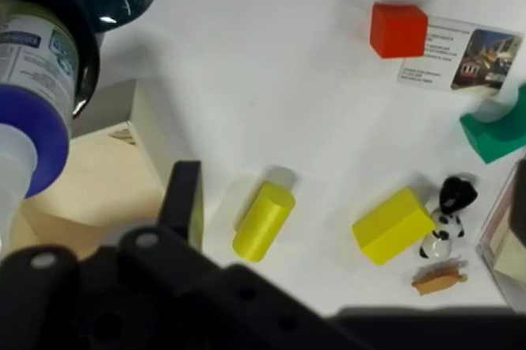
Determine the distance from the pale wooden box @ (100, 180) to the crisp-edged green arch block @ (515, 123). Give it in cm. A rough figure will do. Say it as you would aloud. Thirty-two centimetres
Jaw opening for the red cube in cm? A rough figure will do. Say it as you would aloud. Four centimetres
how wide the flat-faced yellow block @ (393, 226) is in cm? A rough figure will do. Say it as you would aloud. Four centimetres
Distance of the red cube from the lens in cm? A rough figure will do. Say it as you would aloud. Thirty-nine centimetres
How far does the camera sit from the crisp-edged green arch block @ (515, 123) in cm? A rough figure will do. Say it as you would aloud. Forty-five centimetres
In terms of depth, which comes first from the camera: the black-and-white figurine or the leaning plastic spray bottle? The leaning plastic spray bottle
